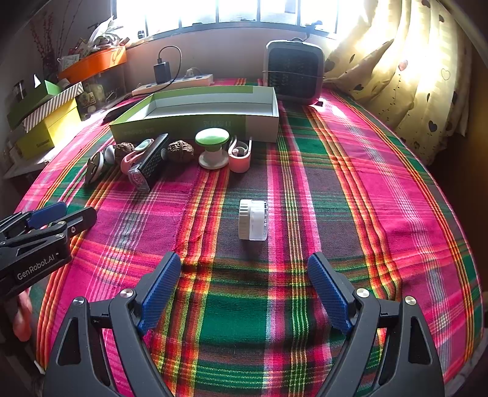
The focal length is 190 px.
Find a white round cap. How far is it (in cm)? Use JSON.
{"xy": [253, 219], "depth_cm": 11.4}
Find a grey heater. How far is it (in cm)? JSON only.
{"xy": [294, 70], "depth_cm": 27.2}
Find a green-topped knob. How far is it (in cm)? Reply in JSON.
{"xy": [213, 148], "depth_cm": 16.8}
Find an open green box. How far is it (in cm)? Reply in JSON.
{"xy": [195, 124], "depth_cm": 20.4}
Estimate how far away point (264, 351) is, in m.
0.08
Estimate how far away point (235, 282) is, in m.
0.11
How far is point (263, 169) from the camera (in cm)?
18.3
